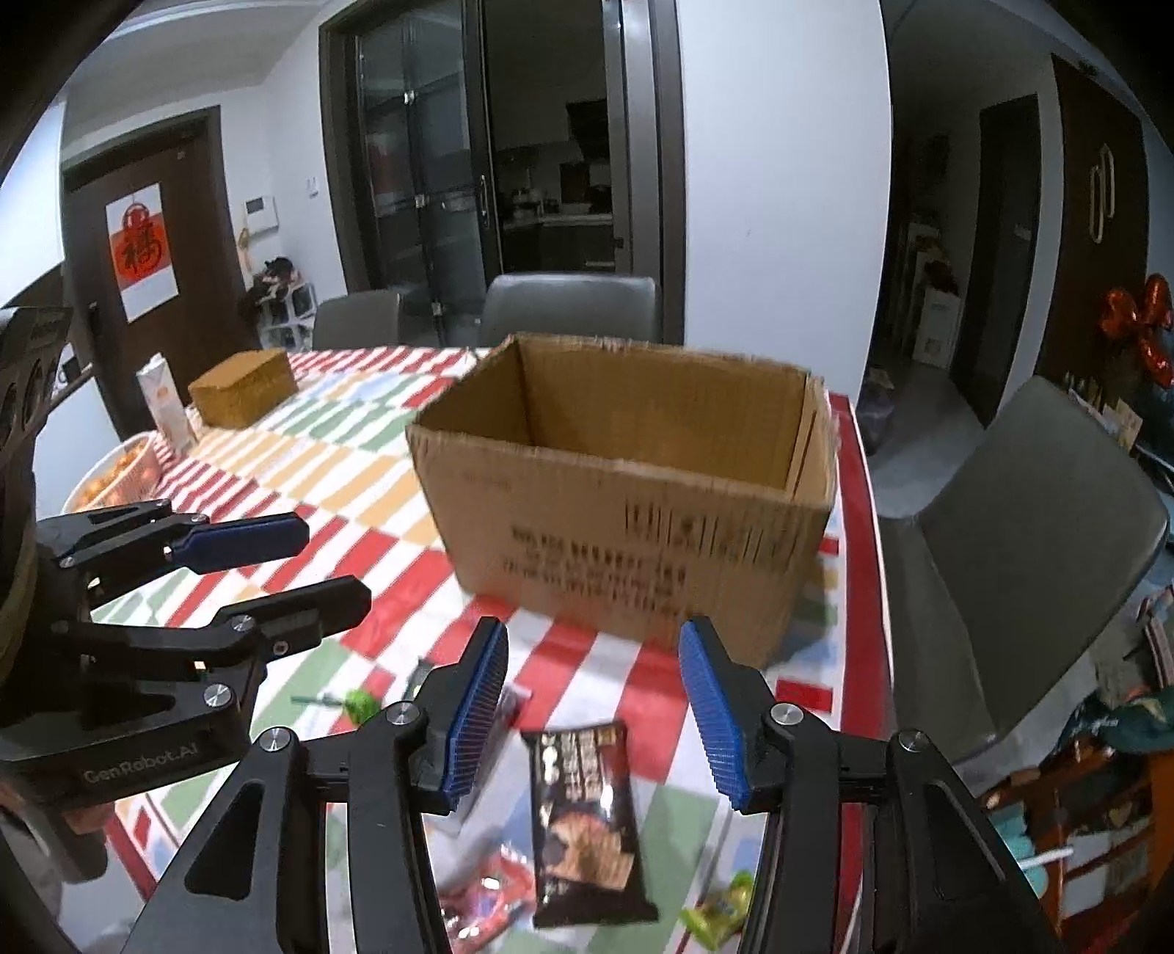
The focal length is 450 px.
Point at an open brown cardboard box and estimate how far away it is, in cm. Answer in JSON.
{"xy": [624, 529], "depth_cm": 22.3}
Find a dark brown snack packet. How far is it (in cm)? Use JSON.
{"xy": [587, 815], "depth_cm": 19.7}
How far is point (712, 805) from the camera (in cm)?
20.7
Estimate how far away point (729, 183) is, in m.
0.998
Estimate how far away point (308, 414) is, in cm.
63.7
